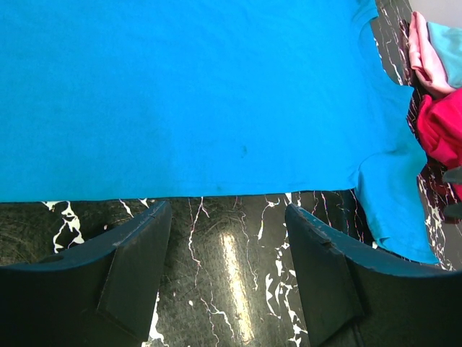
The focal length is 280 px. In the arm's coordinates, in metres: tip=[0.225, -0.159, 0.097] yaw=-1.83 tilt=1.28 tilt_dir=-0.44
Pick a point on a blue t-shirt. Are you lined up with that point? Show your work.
Blue t-shirt: at (202, 94)
Going straight down, the gripper lands at: (170, 234)
Offset right in the image ≈ 0.017 m
Offset up in the image ≈ 0.135 m
Image right, in the arm's axes = (cos(yaw), sin(yaw)) = (cos(-1.83), sin(-1.83)) = (-0.256, -0.967)
Image up, in the arm's axes = (-sin(yaw), cos(yaw)) = (0.967, -0.256)
Move = offset right × image right + offset up × image up = 0.017 × (-0.256, -0.967) + 0.135 × (0.967, -0.256) = (0.126, -0.051) m
New position = tip + move = (0.225, -0.159) + (0.126, -0.051) = (0.351, -0.210) m
Length of the move = √(0.126² + (-0.051)²) = 0.136 m
Lined up (within 0.02 m)? 0.136 ≥ 0.02, so no
